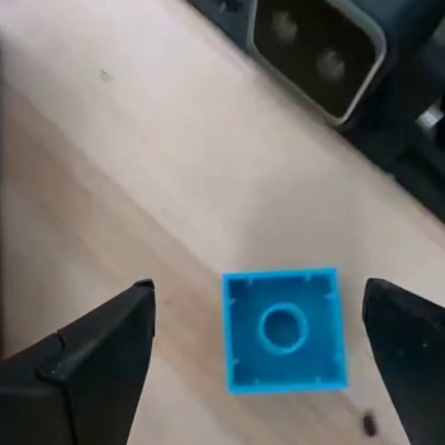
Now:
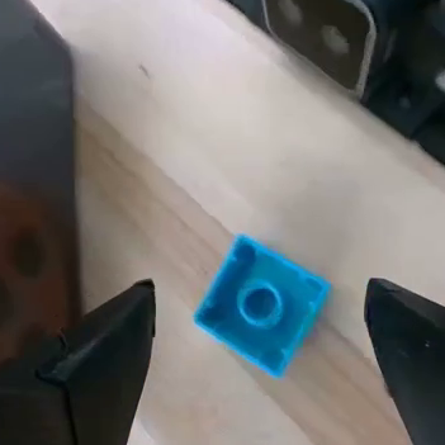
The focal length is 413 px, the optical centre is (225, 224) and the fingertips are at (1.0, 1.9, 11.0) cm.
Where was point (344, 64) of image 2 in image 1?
[333, 90]
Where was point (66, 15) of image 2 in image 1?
[14, 2]
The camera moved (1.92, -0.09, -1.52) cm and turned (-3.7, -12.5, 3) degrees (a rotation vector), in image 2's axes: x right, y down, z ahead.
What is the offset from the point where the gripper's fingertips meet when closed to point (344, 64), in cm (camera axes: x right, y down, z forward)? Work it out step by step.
Match in image 1: (333, 90)
Lens distortion: small
With the camera's turn undone = (333, 90) rotated by (3.7, 12.5, -3) degrees = (432, 38)
Shift in x = 432 - 344 = 88 px
Pixels from centre = 432 - 225 = 207 px
Depth = (focal length * move right - pixels from centre * move ahead) / shift = (413 * 1.92 - 207 * (-1.52)) / 88 = (792.96 - (-314.64)) / 88 = 1107.6 / 88 = 12.6 cm
Right of the camera = (x - centre x) * depth / focal length = (344 - 225) * 12.6 / 413 = 3.6 cm
Down from the camera = (y - centre y) * depth / focal length = (64 - 224) * 12.6 / 413 = -4.9 cm
Offset = (right, down, depth) - fingertips = (3.6, -4.9, 12.6) - (1.0, 1.9, 11.0) = (2.6, -6.8, 1.6) cm
Between the fingers? no
